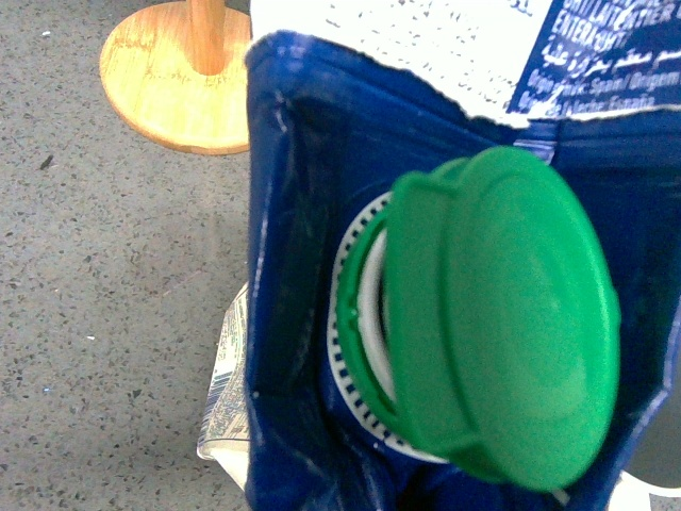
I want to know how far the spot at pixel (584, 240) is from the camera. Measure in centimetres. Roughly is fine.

7 centimetres, roughly.

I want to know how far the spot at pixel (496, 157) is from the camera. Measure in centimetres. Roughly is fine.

6 centimetres, roughly.

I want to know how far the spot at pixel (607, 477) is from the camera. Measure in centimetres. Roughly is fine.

7 centimetres, roughly.

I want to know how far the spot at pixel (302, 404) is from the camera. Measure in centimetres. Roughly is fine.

6 centimetres, roughly.

